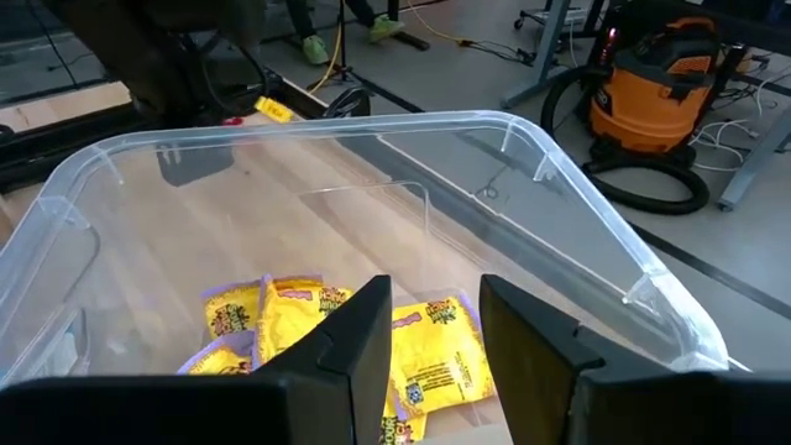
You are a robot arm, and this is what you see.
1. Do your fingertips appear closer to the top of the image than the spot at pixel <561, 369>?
Yes.
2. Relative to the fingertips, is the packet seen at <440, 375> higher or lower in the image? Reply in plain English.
The packet seen at <440, 375> is lower in the image.
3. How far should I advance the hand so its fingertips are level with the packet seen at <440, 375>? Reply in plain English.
Looking down the gripper's axis, the fingertips are behind the packet seen at <440, 375> by 4.7 in.
